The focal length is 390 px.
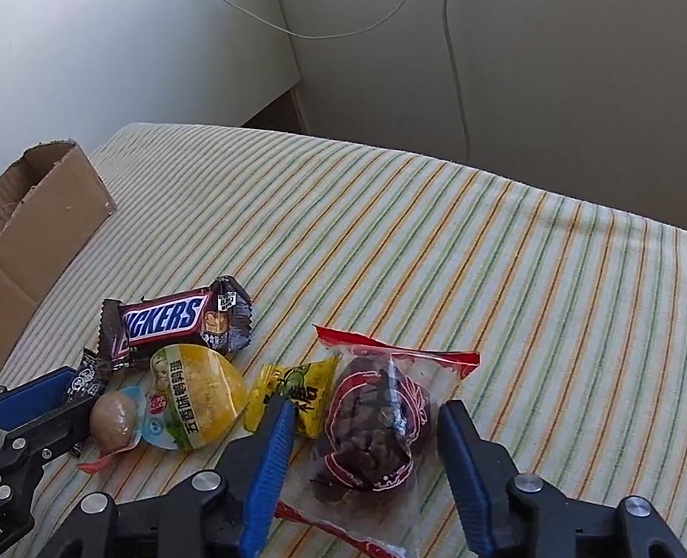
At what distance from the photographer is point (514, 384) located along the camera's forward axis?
122 millimetres

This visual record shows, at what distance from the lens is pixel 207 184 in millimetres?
237

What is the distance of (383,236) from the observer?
17.7 cm

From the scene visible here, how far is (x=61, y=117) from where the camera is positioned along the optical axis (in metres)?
0.326

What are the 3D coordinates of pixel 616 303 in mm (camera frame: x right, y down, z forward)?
(112, 8, 129)

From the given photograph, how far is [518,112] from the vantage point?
0.454m

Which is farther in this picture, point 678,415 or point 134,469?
point 134,469

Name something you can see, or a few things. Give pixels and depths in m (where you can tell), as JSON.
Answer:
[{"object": "striped cloth", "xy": [579, 291], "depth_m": 0.137}, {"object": "clear date bag", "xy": [375, 436]}]

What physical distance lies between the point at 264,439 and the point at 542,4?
0.503 meters

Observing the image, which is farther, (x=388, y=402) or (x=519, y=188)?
(x=519, y=188)

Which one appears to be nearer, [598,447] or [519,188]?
[598,447]

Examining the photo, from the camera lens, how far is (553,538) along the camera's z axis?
50mm

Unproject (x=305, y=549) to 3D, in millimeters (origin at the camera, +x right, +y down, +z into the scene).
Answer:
(-13, 87, 102)

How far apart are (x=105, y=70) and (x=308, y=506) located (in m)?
0.493

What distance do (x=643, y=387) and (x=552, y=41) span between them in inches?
17.15

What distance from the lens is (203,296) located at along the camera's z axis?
155 millimetres

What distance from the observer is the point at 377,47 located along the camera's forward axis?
0.501 m

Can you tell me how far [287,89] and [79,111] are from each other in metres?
0.381
